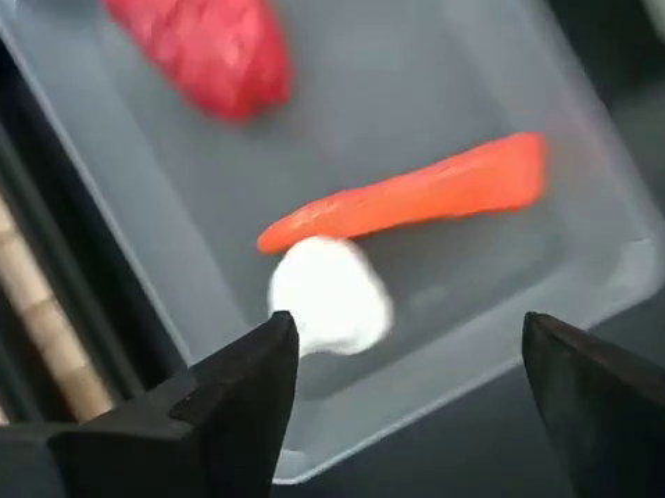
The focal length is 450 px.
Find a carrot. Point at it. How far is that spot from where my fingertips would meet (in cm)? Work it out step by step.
Where the fingertips would meet: at (413, 331), depth ≈ 11.0 cm
Carrot: at (486, 179), depth ≈ 20.8 cm
Ahead = object depth − fingertip depth = 20.8 − 11.0 = 9.8 cm
Right of the fingertips ≈ 4.3 cm
Down from the fingertips ≈ -5.3 cm
Distance = √(ahead² + right² + down²) = √(9.8² + 4.3² + (-5.3)²) = 11.9 cm
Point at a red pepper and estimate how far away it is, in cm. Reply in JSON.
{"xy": [211, 40], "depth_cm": 18.8}
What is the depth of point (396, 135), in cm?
24.0
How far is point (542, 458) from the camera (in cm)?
25.0
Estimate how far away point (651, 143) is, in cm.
23.9
